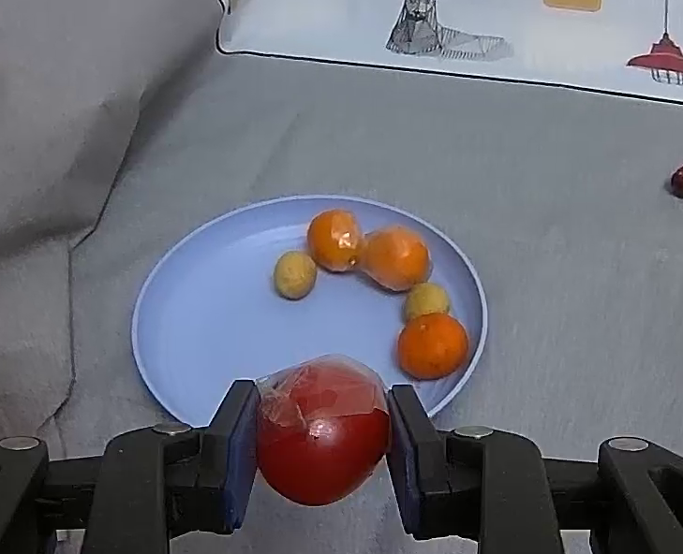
Q1. Camera-to-point [419, 311] range in mm?
A1. 395

Q2. Determine whether point [534, 486] is located at a distance greater than 120 mm from the camera. Write 1 for yes and 0 for no.
A2. 0

Q3. farther from camera: point [155, 68] or point [276, 14]?
A3. point [276, 14]

Q4. Depth reading at point [641, 394] in mm?
A4. 360

Q5. For this photo, is point [235, 161] or point [13, 230] closer to the camera?
A5. point [13, 230]

